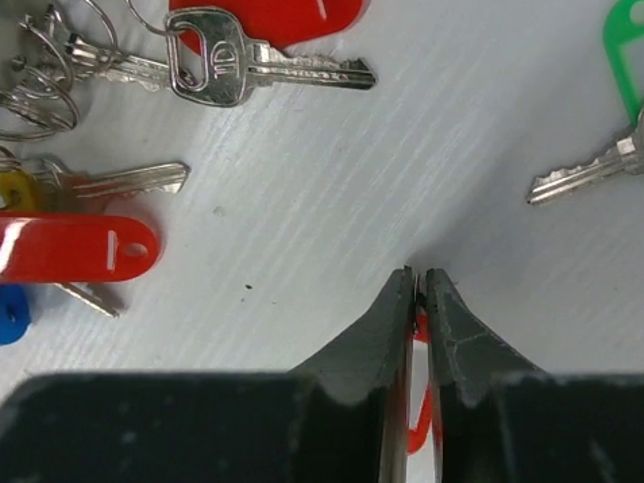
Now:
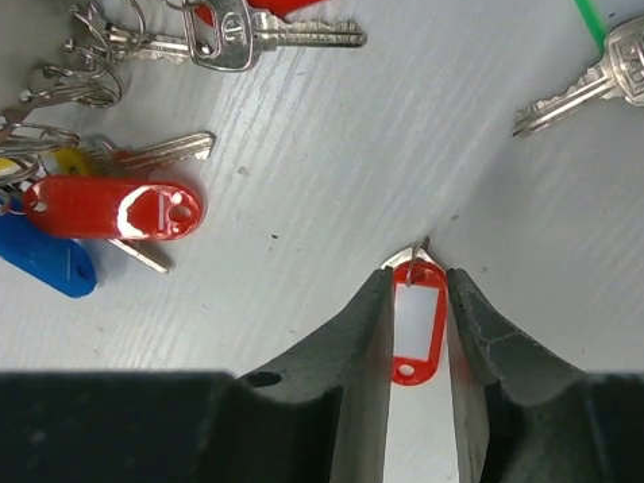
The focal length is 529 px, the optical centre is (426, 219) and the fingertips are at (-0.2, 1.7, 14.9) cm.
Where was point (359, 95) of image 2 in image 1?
[364, 140]
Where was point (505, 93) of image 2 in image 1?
[525, 156]
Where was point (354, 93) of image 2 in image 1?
[358, 138]
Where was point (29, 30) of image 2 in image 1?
out of view
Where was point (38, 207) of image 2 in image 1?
out of view
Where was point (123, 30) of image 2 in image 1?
[91, 44]
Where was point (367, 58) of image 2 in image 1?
[377, 101]
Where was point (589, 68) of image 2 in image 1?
[618, 140]
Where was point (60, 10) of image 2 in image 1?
[13, 15]
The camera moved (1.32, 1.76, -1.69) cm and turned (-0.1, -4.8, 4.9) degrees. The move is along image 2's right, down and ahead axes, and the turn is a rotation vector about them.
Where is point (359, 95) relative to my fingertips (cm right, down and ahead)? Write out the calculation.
In image 1: (364, 140)
Lens distortion: small
With the camera's turn undone = (364, 140) rotated by (0.1, 4.8, -4.9) degrees = (402, 143)
Disparity in y = 143 - 95 = 48 px
Pixels from centre = 143 - 219 = -76 px
Depth = (focal length * move down - pixels from centre * move ahead) / disparity = (529 * 1.76 - (-76) * (-1.69)) / 48 = (931.04 - 128.44) / 48 = 802.6 / 48 = 16.7 cm
Right of the camera = (x - centre x) * depth / focal length = (359 - 426) * 16.7 / 529 = -2.1 cm
Down from the camera = (y - centre y) * depth / focal length = (95 - 219) * 16.7 / 529 = -3.9 cm
Offset = (right, down, depth) - fingertips = (-2.1, -3.9, 16.7) - (-0.2, 1.7, 14.9) = (-1.9, -5.6, 1.8) cm
If I closed now, would that point be between the fingertips? no
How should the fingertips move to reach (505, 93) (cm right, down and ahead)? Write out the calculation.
In image 1: (525, 156)
Lens distortion: small
With the camera's turn undone = (525, 156) rotated by (0.1, 4.8, -4.9) degrees = (566, 144)
Disparity in x = 566 - 505 = 61 px
Pixels from centre = 566 - 426 = 140 px
Depth = (focal length * move right - pixels from centre * move ahead) / disparity = (529 * 1.32 - 140 * (-1.69)) / 61 = (698.28 - (-236.6)) / 61 = 934.88 / 61 = 15.3 cm
Right of the camera = (x - centre x) * depth / focal length = (505 - 426) * 15.3 / 529 = 2.3 cm
Down from the camera = (y - centre y) * depth / focal length = (93 - 219) * 15.3 / 529 = -3.6 cm
Offset = (right, down, depth) - fingertips = (2.3, -3.6, 15.3) - (-0.2, 1.7, 14.9) = (2.5, -5.3, 0.4) cm
If I closed now, would that point be between the fingertips? no
